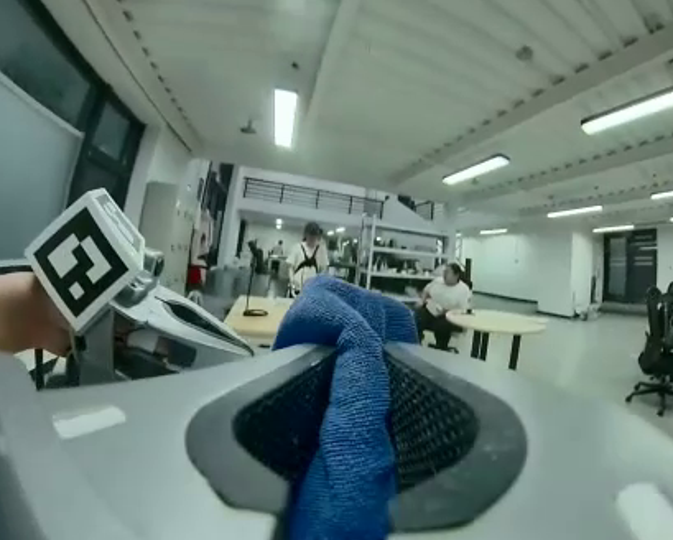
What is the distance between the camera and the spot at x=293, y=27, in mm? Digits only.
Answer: 1268
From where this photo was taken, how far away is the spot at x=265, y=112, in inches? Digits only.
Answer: 102.1
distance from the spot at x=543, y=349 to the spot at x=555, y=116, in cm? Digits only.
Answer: 317.1
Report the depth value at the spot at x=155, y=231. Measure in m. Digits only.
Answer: 2.591
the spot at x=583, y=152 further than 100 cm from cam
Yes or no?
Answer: Yes.
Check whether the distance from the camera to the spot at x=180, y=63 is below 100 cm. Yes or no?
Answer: No.
